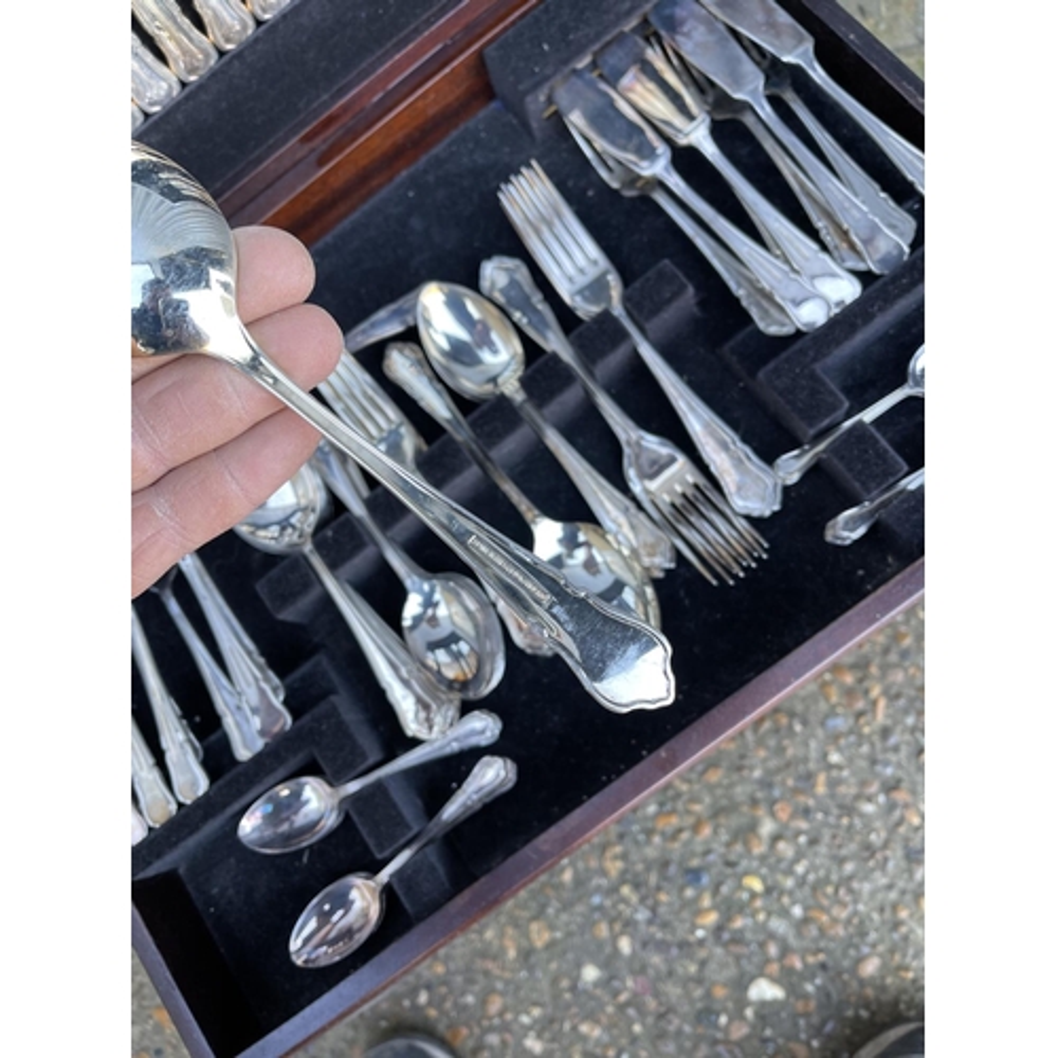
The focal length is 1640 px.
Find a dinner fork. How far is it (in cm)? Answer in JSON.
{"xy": [606, 295], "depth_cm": 71.9}
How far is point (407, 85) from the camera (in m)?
0.71
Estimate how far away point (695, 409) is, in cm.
70.8
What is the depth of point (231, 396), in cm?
65.7
